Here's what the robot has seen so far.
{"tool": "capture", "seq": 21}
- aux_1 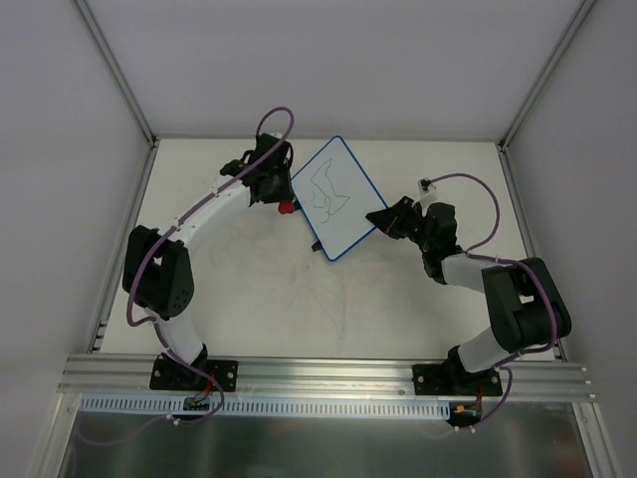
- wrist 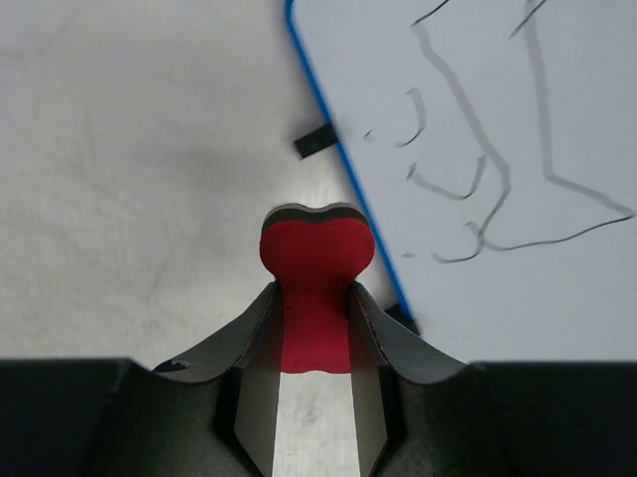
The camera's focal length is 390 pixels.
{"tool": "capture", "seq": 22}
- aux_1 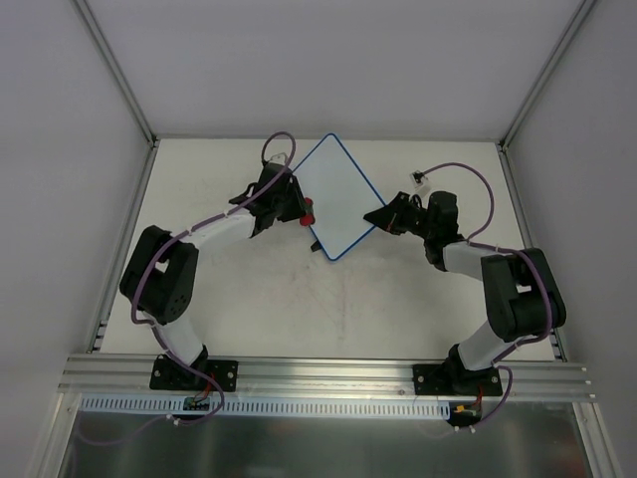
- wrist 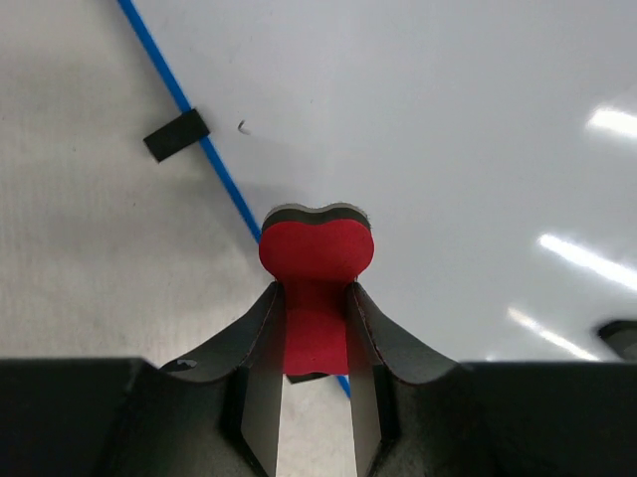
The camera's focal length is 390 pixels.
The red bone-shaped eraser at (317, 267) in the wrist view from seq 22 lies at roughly 0.134 m from the camera.
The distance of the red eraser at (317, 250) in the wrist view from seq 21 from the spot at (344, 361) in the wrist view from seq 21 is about 0.053 m.
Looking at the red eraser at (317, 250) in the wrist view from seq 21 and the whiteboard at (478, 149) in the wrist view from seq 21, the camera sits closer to the red eraser.
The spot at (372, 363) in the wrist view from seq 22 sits 0.073 m from the camera.
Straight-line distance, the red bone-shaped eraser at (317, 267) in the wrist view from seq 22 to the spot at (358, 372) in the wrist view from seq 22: 0.049 m.
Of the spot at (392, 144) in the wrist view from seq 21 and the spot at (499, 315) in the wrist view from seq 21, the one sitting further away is the spot at (499, 315) in the wrist view from seq 21.
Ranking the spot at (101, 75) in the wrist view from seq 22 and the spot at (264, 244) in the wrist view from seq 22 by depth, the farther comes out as the spot at (101, 75) in the wrist view from seq 22.
